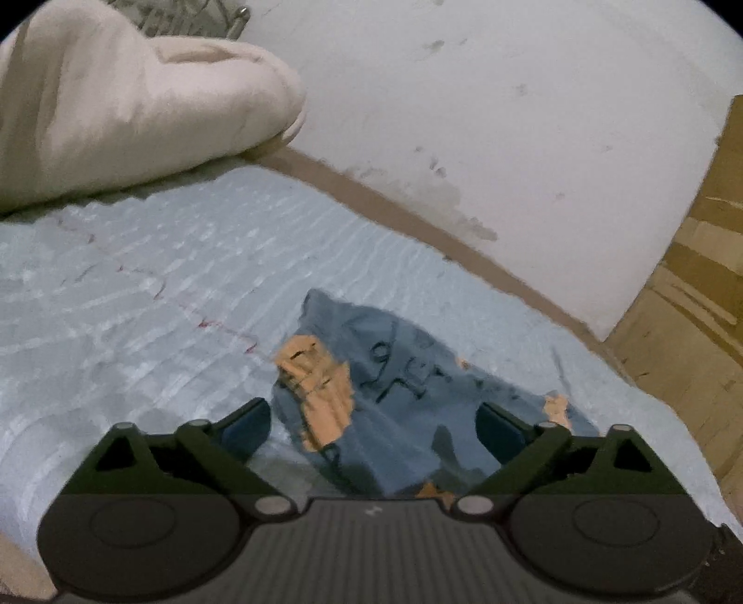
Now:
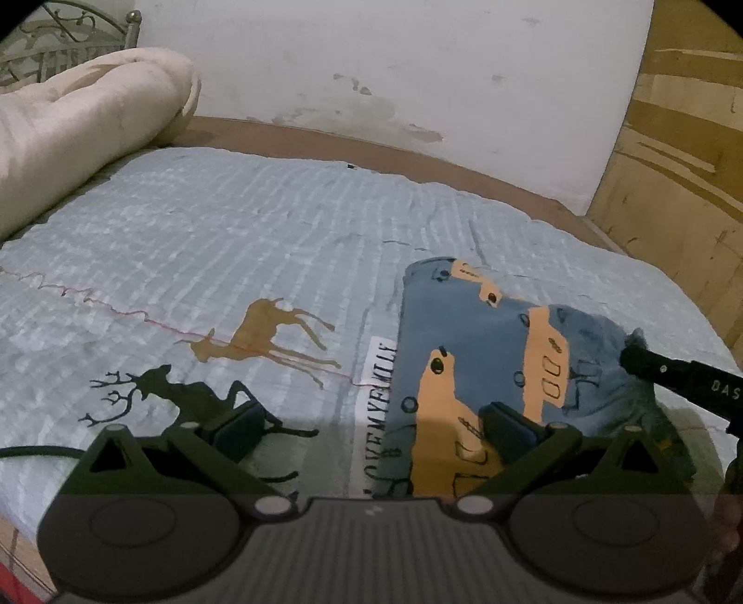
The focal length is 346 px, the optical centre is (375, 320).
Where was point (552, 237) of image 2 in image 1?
[605, 371]
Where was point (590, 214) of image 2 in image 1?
[609, 342]
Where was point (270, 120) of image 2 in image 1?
[341, 169]
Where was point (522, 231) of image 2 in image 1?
[586, 362]
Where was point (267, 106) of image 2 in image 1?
[342, 154]
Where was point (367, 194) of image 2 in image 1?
[472, 296]
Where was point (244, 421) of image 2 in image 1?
on the gripper
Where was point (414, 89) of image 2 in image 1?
[485, 184]
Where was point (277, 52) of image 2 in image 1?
[369, 104]
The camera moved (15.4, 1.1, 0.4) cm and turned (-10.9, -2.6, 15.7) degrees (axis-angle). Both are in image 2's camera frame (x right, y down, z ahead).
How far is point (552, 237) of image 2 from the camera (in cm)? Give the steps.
Match in image 1: (605, 371)
Lens distortion: too large to triangulate
Depth ≈ 51.0 cm
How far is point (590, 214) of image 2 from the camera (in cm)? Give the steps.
Match in image 1: (609, 342)
Lens distortion: too large to triangulate
Depth ≈ 129.0 cm
